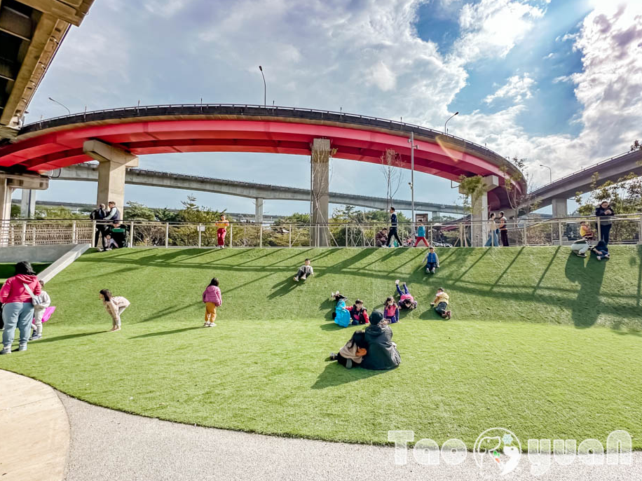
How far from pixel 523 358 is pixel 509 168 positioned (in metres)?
29.1

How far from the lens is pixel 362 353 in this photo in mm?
4966

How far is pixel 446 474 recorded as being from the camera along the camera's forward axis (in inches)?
103

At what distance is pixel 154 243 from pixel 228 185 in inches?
1030

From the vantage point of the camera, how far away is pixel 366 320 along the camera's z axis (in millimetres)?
8274

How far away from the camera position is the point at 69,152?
2497cm

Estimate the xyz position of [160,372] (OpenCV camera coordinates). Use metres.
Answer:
(-2.63, 2.16, 4.86)

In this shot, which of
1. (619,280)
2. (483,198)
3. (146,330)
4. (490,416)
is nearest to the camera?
(490,416)

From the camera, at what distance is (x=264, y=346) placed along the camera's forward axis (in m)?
6.31

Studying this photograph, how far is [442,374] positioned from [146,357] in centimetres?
531

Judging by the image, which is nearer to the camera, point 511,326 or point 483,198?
point 511,326

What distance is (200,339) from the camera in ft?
22.6

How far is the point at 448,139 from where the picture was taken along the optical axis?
22.4 metres

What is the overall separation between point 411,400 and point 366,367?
120cm

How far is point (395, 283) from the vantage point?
10.8 metres

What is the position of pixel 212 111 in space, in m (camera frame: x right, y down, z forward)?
(-6.86, -8.16, 18.95)

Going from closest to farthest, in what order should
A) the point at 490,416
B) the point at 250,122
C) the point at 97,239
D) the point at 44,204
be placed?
the point at 490,416 → the point at 97,239 → the point at 250,122 → the point at 44,204

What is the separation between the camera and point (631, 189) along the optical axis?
918 inches

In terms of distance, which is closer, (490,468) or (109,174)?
(490,468)

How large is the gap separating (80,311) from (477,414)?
1085cm

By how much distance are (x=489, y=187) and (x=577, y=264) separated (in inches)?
738

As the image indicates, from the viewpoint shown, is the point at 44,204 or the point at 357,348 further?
the point at 44,204

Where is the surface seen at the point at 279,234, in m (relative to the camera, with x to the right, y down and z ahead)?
(-2.74, -0.37, 19.84)
